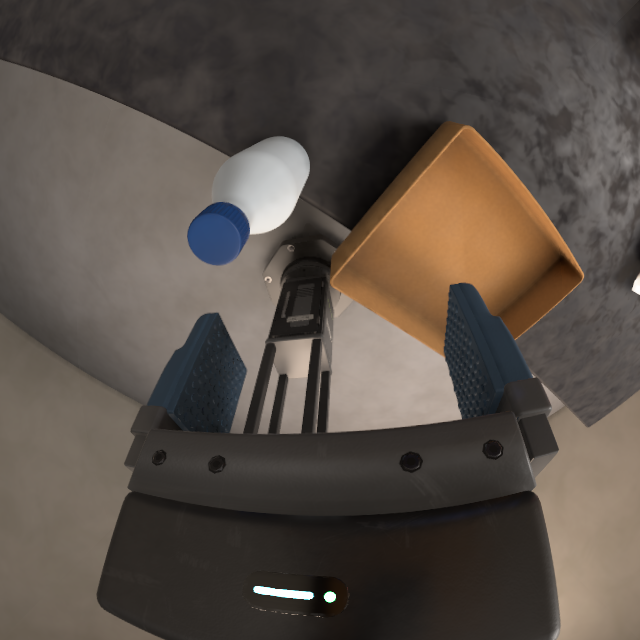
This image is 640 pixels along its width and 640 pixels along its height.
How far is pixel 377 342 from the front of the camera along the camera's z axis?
1.475m

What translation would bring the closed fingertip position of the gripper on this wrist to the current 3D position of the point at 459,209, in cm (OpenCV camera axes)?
(15.6, -13.4, 18.9)

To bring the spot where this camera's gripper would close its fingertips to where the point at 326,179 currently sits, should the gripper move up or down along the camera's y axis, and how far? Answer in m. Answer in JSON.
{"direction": "up", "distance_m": 0.160}

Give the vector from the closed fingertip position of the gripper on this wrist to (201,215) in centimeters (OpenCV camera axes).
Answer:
(-6.8, -5.9, 1.5)

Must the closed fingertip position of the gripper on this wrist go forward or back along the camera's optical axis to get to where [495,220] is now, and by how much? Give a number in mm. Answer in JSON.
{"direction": "forward", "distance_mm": 191}

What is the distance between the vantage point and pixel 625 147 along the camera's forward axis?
220mm

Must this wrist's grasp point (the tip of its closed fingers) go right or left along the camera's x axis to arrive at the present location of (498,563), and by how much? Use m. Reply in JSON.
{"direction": "right", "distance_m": 0.024}

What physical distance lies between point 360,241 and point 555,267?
0.295 m

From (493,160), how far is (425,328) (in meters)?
0.238

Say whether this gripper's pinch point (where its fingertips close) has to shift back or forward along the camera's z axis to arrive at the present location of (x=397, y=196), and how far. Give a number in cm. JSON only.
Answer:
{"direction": "forward", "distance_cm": 14.2}

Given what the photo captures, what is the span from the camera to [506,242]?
1.110 ft

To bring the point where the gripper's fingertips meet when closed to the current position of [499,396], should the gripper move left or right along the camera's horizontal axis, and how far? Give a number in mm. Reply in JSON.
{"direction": "right", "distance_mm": 42}

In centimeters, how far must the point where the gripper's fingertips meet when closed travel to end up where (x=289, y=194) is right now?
12.8

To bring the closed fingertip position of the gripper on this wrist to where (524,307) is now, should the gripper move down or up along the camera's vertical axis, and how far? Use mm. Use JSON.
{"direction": "up", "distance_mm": 23}

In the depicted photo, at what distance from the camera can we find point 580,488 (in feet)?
4.455

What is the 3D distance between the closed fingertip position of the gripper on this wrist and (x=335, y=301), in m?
1.073

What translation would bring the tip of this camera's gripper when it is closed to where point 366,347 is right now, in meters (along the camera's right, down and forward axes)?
(0.221, 0.129, 1.370)

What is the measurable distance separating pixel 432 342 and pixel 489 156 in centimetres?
24.5

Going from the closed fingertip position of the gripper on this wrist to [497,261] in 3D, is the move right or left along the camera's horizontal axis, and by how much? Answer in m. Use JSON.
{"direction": "right", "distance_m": 0.227}

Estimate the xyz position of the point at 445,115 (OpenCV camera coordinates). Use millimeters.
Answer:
(132, -215, 257)
